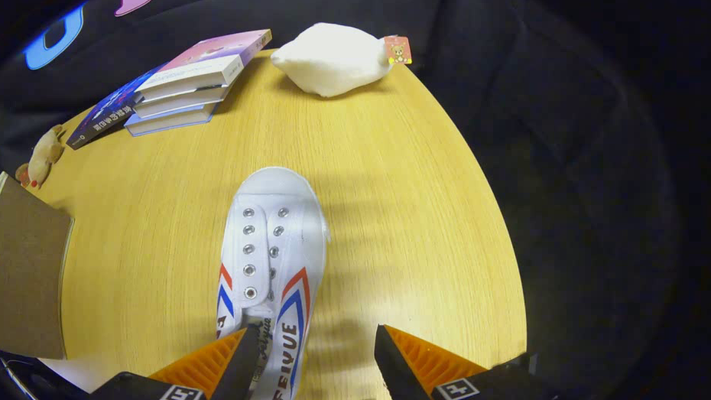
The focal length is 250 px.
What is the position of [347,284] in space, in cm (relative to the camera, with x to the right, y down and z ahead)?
(-0.6, 8.6, 21.2)

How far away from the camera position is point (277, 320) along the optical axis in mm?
150

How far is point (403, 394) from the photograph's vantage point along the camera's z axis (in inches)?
3.02

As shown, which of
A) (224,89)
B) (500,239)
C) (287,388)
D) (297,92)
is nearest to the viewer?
(287,388)

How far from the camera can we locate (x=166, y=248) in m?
0.209

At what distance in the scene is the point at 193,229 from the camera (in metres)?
0.227

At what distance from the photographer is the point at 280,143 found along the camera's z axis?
31.0cm

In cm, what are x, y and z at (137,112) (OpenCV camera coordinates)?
(-33.9, -18.6, 27.1)

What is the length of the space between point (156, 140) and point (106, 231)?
0.623ft

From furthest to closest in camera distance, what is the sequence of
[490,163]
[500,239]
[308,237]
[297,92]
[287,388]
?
1. [490,163]
2. [297,92]
3. [500,239]
4. [308,237]
5. [287,388]

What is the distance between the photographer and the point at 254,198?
212mm

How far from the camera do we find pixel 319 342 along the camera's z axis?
0.584ft

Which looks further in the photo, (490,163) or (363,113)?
(490,163)

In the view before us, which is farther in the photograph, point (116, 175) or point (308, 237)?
point (116, 175)

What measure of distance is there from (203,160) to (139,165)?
0.125 m

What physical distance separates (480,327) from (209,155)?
0.397 meters

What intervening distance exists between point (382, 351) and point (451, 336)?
117 millimetres

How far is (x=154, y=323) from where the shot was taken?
0.158 m

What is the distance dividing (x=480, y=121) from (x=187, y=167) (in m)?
0.857

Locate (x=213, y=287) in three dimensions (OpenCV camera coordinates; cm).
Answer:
(-13.2, 9.2, 19.4)

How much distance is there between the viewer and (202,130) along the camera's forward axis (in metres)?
0.321

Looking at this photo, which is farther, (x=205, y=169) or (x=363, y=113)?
(x=363, y=113)

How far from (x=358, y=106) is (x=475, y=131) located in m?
0.608
